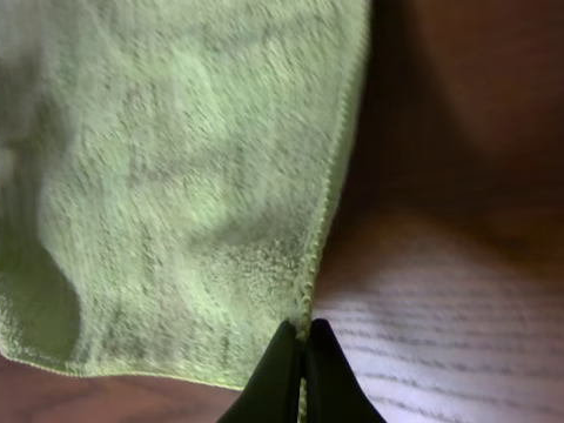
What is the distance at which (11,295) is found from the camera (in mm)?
229

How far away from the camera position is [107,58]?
19.9 centimetres

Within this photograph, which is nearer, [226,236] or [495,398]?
[495,398]

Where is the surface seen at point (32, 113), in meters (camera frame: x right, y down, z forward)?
(-0.149, -0.059, 0.234)

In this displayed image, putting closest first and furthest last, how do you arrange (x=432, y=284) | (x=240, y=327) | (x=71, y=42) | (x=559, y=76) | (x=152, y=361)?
(x=559, y=76) < (x=432, y=284) < (x=240, y=327) < (x=152, y=361) < (x=71, y=42)

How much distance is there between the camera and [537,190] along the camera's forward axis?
11.2cm

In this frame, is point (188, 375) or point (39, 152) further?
point (39, 152)

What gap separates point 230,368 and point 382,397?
66 mm

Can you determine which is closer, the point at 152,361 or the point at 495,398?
the point at 495,398

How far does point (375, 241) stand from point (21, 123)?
228mm

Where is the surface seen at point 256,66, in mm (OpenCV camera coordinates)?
(-10, -59, 155)

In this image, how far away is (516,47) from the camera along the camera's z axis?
113mm

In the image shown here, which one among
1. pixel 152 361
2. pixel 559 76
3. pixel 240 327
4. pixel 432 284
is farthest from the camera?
pixel 152 361

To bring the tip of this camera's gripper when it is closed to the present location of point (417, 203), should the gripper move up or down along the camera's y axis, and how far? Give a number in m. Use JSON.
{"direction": "up", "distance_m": 0.037}

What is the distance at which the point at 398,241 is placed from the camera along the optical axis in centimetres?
13.5

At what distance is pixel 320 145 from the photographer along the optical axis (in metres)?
0.145

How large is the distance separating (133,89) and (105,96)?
0.021 metres

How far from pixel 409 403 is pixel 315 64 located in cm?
13.1

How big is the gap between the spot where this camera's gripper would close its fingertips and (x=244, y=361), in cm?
7.8

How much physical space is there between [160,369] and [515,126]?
0.184m

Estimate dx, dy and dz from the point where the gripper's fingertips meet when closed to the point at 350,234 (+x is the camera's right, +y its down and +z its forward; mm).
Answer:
(22, -26, 50)

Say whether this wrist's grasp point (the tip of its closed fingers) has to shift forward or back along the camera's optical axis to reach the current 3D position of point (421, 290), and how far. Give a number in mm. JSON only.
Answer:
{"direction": "forward", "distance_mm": 37}

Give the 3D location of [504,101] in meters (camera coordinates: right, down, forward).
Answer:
(0.070, -0.034, 0.115)

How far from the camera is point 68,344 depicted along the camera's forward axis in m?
0.219

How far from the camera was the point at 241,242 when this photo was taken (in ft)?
0.527

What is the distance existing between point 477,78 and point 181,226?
0.135m

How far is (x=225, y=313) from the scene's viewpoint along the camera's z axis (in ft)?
0.549
